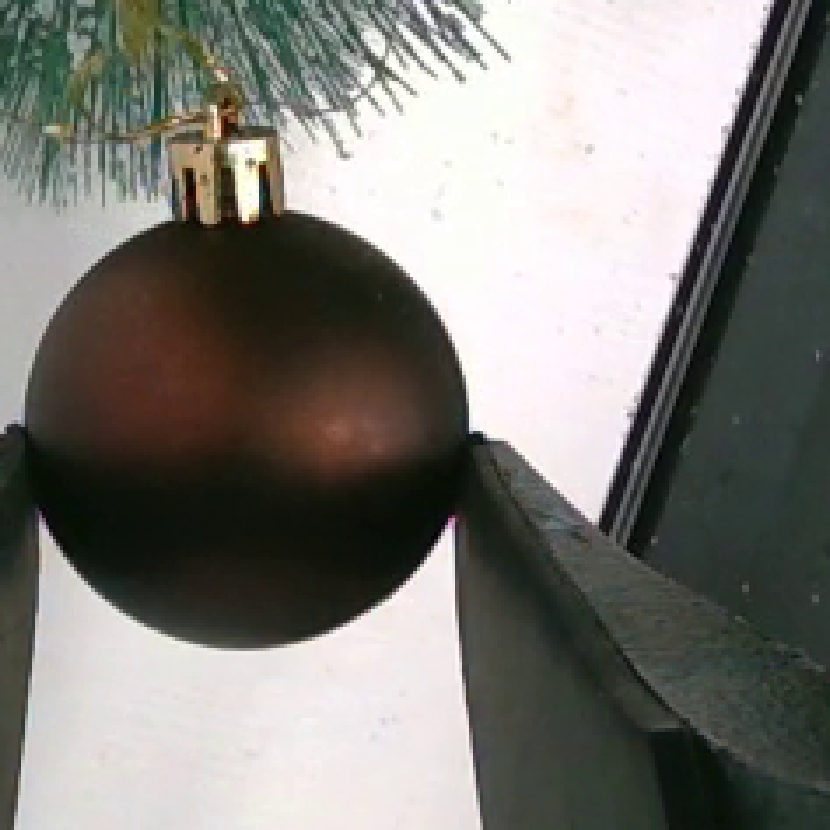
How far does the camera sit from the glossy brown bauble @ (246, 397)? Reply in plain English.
The glossy brown bauble @ (246, 397) appears at a camera distance of 13.1 cm.
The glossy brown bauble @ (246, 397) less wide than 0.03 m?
no
